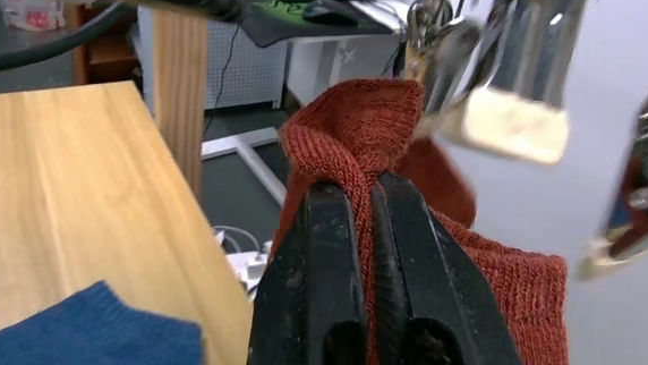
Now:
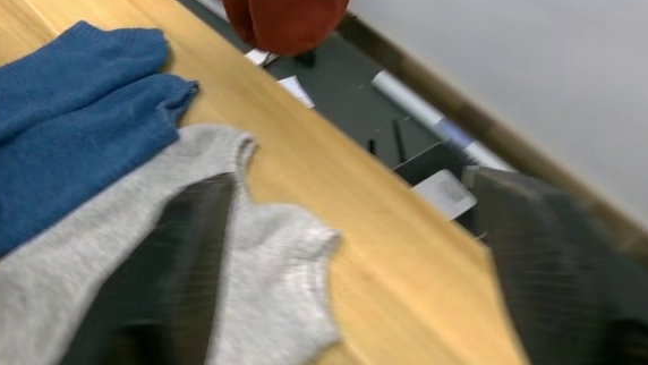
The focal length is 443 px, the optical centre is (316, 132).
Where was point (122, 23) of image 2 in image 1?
[155, 291]
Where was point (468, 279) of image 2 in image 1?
out of view
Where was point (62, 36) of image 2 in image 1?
[69, 302]
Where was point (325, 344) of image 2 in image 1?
out of view
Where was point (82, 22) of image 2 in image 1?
[103, 283]
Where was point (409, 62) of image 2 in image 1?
hidden
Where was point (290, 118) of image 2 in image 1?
out of view
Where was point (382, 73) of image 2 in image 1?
hidden
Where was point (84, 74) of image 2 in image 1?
out of view
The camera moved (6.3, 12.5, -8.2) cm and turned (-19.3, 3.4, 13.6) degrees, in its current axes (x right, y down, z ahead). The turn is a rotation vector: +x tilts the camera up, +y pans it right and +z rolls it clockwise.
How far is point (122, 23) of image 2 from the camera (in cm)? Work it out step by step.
Same point in image 1: (155, 291)
Lens distortion: small
With the camera's turn undone = (155, 291) rotated by (19.3, -3.4, -13.6) degrees = (161, 172)
Parallax in y = 172 - 23 = 149 px
Pixels from centre = 172 - 132 = 40 px
Depth = (focal length × move down - pixels from centre × move ahead) / parallax = (443 × 12.5 - 40 × (-8.2)) / 149 = (5537.5 - (-328)) / 149 = 5865.5 / 149 = 39.4 cm
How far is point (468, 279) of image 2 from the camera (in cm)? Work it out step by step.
Same point in image 1: out of view, so can't triangulate
Depth by eye ≈ 25.0 cm
